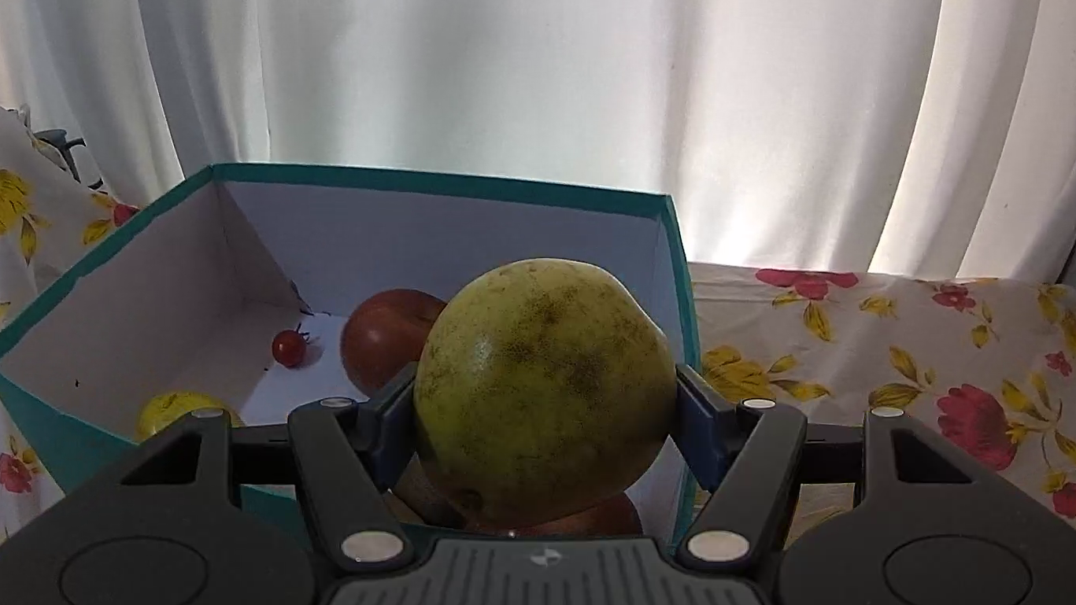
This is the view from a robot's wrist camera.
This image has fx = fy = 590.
Query: The green-yellow fruit — depth? Round it. Answer in a sentence.
Result: I'd estimate 4 inches.
Query: How wide is the green-yellow fruit from the gripper's point of view? Round it. Answer in a sentence.
Result: That'd be about 2 inches.
